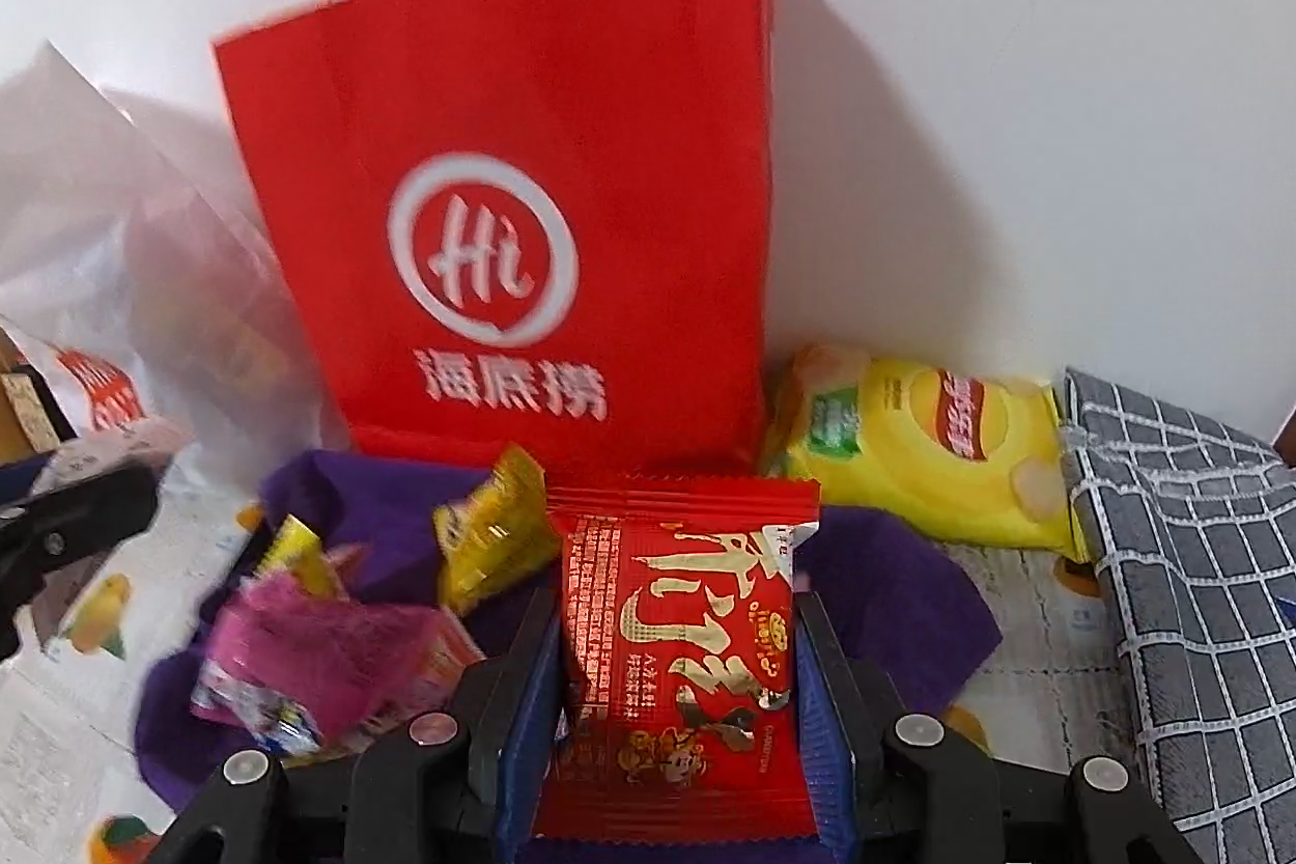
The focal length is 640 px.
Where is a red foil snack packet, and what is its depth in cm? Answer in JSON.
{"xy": [677, 749], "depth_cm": 9.2}
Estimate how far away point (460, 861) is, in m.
0.063
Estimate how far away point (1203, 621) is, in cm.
23.6
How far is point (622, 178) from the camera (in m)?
0.205
